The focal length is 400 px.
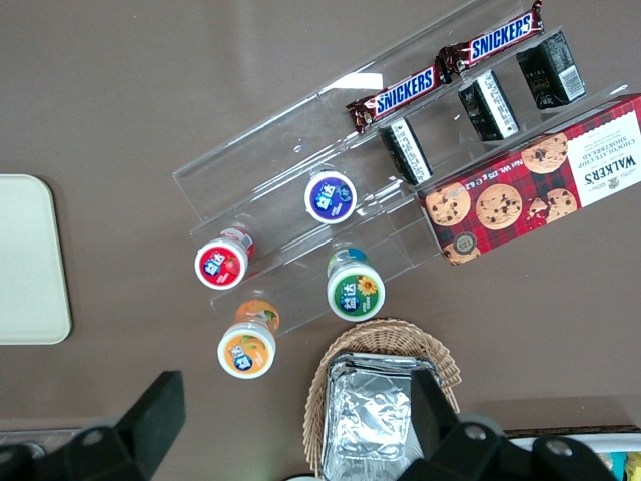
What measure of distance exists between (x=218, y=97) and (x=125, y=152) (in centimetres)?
15.1

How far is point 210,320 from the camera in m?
0.613

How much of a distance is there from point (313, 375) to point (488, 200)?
39.3cm

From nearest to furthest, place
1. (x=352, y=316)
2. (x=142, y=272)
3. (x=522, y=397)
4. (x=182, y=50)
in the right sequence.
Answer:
(x=352, y=316) → (x=182, y=50) → (x=142, y=272) → (x=522, y=397)

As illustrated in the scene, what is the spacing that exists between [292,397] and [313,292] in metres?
0.188

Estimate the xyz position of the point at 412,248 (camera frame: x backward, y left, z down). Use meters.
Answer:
(-0.573, -0.123, 0.015)

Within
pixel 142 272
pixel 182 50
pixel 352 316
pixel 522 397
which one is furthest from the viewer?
pixel 522 397

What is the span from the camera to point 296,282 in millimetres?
583

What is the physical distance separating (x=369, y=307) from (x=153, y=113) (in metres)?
0.399

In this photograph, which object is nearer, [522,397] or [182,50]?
[182,50]

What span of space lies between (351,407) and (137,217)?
0.411 meters

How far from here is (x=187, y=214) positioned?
1.888ft

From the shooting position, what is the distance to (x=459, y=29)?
52.5 cm

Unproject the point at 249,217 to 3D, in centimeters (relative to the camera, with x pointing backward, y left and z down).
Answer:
(-57.4, 11.1, -2.8)

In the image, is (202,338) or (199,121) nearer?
(199,121)

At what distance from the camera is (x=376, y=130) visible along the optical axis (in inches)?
17.93

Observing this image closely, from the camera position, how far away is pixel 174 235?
1.909 feet

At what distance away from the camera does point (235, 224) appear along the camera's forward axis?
0.572 m

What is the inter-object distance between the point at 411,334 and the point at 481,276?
138 mm

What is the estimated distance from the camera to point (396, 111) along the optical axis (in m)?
0.433

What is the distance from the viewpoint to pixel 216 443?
2.153 feet

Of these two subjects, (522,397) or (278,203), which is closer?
(278,203)

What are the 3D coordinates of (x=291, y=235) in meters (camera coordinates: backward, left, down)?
(-0.582, 0.051, -0.002)
